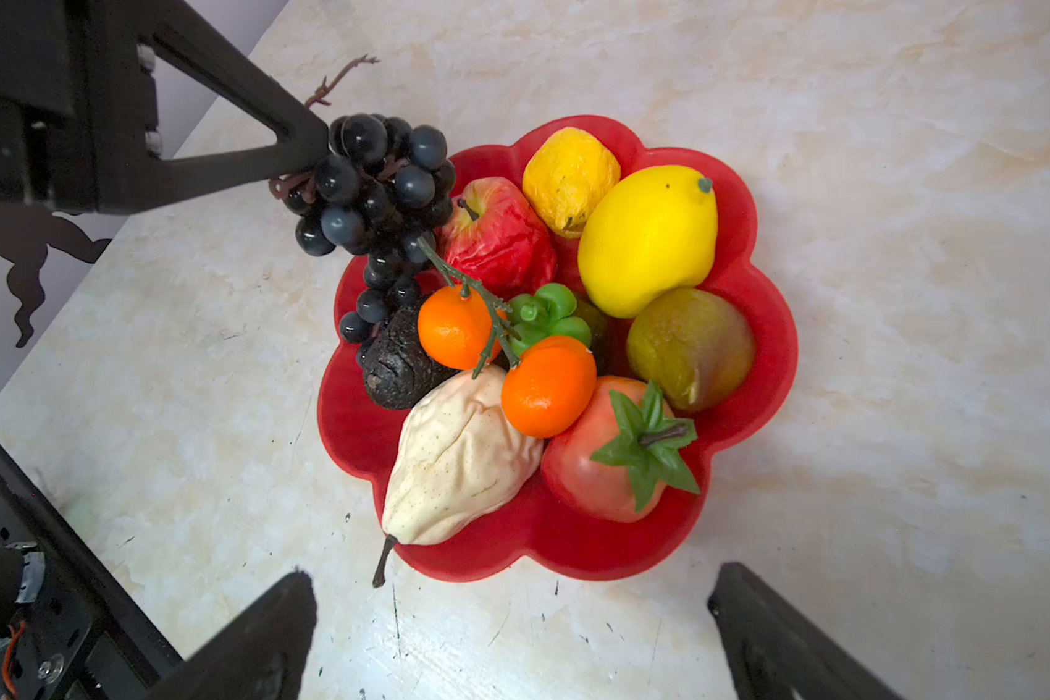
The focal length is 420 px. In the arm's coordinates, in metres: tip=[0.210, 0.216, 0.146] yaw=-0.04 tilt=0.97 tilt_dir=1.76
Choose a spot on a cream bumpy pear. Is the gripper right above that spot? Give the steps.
Cream bumpy pear: at (457, 462)
Going straight down, the gripper lands at: (604, 589)
Offset right in the image ≈ -0.051 m
Offset up in the image ≈ 0.047 m
Image right, in the arm's axes = (cos(yaw), sin(yaw)) = (cos(-0.04), sin(-0.04)) = (0.999, -0.040)
Image up, in the arm's axes = (-sin(yaw), cos(yaw)) = (0.040, 0.999)
Move = offset right · image right + offset up · image up = -0.051 · (0.999, -0.040) + 0.047 · (0.040, 0.999) = (-0.049, 0.049) m
Goal = tip + move = (0.210, 0.216) + (-0.049, 0.049) = (0.161, 0.265) m
Length of the move = √((-0.049)² + 0.049²) = 0.069 m
Lined up (within 0.02 m)? 0.069 ≥ 0.02, so no
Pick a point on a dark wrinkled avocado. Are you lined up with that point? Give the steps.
Dark wrinkled avocado: at (399, 376)
Going straight down, the gripper lands at: (604, 589)
Offset right in the image ≈ -0.087 m
Offset up in the image ≈ 0.092 m
Image right, in the arm's axes = (cos(yaw), sin(yaw)) = (cos(-0.04), sin(-0.04)) = (0.999, -0.040)
Image up, in the arm's axes = (-sin(yaw), cos(yaw)) = (0.040, 0.999)
Move = offset right · image right + offset up · image up = -0.087 · (0.999, -0.040) + 0.092 · (0.040, 0.999) = (-0.083, 0.095) m
Goal = tip + move = (0.210, 0.216) + (-0.083, 0.095) = (0.127, 0.311) m
Length of the move = √((-0.083)² + 0.095²) = 0.126 m
Lined up (within 0.02 m)? 0.126 ≥ 0.02, so no
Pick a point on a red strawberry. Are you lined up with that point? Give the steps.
Red strawberry: at (584, 462)
Going straight down, the gripper lands at: (604, 589)
Offset right in the image ≈ 0.006 m (measured in the arm's xy plane; from this camera angle, the point appears left of the landing spot)
Offset up in the image ≈ 0.043 m
Image right, in the arm's axes = (cos(yaw), sin(yaw)) = (cos(-0.04), sin(-0.04)) = (0.999, -0.040)
Image up, in the arm's axes = (-sin(yaw), cos(yaw)) = (0.040, 0.999)
Move = offset right · image right + offset up · image up = 0.006 · (0.999, -0.040) + 0.043 · (0.040, 0.999) = (0.008, 0.043) m
Goal = tip + move = (0.210, 0.216) + (0.008, 0.043) = (0.218, 0.259) m
Length of the move = √(0.008² + 0.043²) = 0.044 m
Lined up (within 0.02 m)? 0.044 ≥ 0.02, so no
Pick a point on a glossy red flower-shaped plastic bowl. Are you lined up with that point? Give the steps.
Glossy red flower-shaped plastic bowl: at (768, 361)
Going straight down, the gripper lands at: (604, 589)
Offset right in the image ≈ 0.087 m
Offset up in the image ≈ 0.085 m
Image right, in the arm's axes = (cos(yaw), sin(yaw)) = (cos(-0.04), sin(-0.04)) = (0.999, -0.040)
Image up, in the arm's axes = (-sin(yaw), cos(yaw)) = (0.040, 0.999)
Move = offset right · image right + offset up · image up = 0.087 · (0.999, -0.040) + 0.085 · (0.040, 0.999) = (0.090, 0.081) m
Goal = tip + move = (0.210, 0.216) + (0.090, 0.081) = (0.300, 0.297) m
Length of the move = √(0.090² + 0.081²) = 0.121 m
Lined up (within 0.02 m)? 0.121 ≥ 0.02, so no
